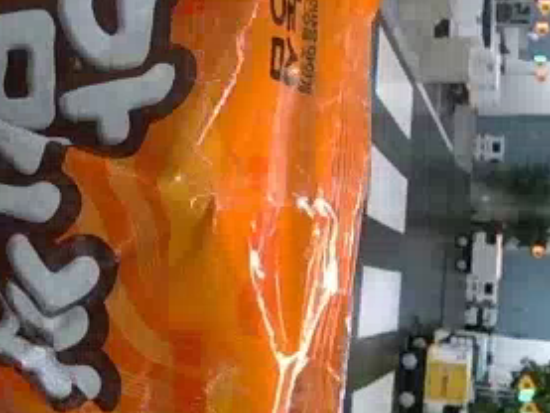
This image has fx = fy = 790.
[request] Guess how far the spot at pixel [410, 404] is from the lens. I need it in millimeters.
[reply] 6737 mm
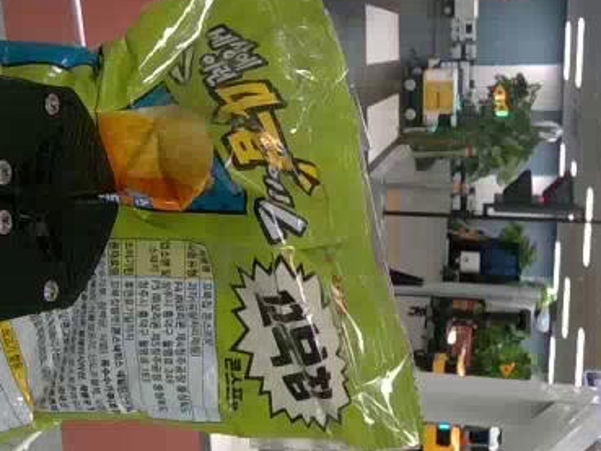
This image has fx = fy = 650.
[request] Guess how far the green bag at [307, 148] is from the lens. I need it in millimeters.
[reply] 190 mm
